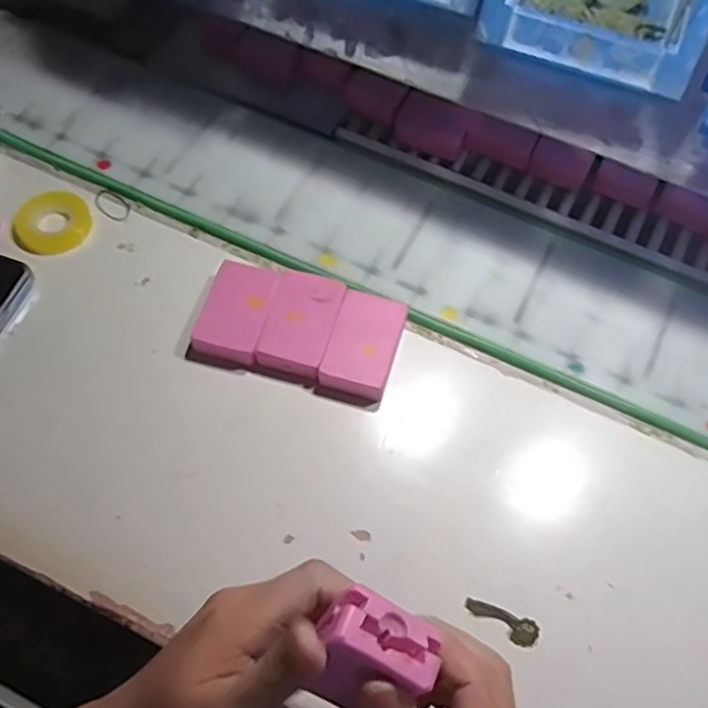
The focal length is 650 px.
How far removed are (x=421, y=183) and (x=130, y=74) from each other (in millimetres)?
255

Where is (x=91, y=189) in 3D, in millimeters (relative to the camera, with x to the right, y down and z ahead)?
(-200, -122, 523)

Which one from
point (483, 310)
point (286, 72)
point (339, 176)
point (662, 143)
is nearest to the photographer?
point (662, 143)

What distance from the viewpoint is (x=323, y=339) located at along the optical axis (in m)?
0.442

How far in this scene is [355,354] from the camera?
0.439 meters

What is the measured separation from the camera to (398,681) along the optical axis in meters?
0.234

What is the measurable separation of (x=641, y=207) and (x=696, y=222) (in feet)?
0.139

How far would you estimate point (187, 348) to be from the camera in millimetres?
455

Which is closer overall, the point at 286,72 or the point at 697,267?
the point at 697,267

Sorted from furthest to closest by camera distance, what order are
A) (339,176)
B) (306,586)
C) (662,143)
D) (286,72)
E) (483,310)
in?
(286,72) > (339,176) > (483,310) > (662,143) > (306,586)

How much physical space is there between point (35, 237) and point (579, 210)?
1.350 ft

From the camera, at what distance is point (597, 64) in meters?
0.390

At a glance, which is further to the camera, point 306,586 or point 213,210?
point 213,210

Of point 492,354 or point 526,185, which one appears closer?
point 492,354

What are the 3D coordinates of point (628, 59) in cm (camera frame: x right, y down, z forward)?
(15.4, -16.2, 38.3)

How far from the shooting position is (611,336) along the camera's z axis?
0.457 meters

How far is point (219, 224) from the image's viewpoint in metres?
0.496

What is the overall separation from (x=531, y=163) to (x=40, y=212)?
375 millimetres

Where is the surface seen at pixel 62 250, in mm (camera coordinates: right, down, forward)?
(-212, -73, 494)

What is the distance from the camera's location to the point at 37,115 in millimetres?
549

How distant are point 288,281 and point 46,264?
0.177 metres

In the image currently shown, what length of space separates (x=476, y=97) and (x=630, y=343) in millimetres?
193

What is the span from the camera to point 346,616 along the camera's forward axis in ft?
0.785
